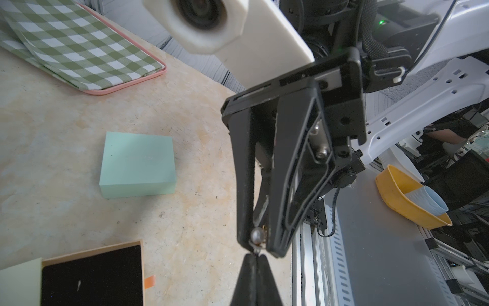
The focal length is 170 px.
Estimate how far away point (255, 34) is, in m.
0.093
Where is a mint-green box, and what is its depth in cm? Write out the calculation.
Location: (138, 162)
Endpoints: (136, 196), (141, 134)
Size in pixels = √((141 - 136)² + (196 - 134)²) = 62 px
Physical size ≈ 9.6 cm
Distance from the camera = focal length · physical size / size in pixels = 170 · 9.6 / 62 = 26.3 cm
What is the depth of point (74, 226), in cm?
21.1
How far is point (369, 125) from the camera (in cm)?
31.6
